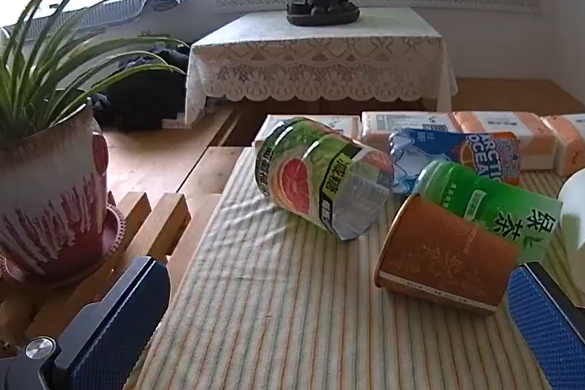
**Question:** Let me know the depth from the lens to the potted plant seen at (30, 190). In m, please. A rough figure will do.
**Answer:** Approximately 0.25 metres.

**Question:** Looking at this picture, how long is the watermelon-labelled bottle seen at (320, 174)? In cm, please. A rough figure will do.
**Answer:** About 13 centimetres.

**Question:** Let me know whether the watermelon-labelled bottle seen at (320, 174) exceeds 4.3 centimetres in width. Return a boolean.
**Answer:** true

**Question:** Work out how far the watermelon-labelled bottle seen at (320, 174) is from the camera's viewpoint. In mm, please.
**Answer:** Depth: 323 millimetres.

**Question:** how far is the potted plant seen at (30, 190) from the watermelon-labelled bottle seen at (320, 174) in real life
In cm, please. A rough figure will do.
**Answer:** Around 23 centimetres, point to point.

